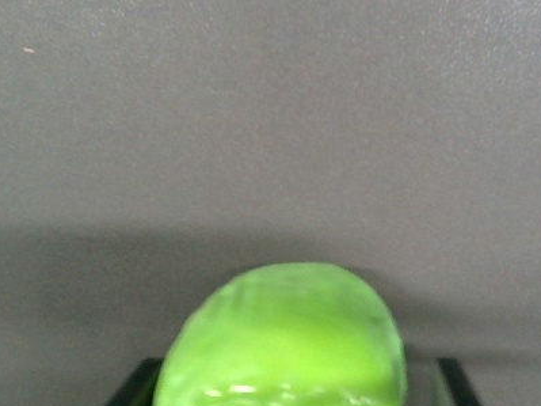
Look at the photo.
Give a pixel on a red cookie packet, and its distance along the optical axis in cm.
not in frame
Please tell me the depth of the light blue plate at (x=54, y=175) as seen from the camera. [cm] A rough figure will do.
no light blue plate in view
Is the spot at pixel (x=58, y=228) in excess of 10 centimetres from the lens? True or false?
true
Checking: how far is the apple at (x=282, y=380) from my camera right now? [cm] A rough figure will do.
13
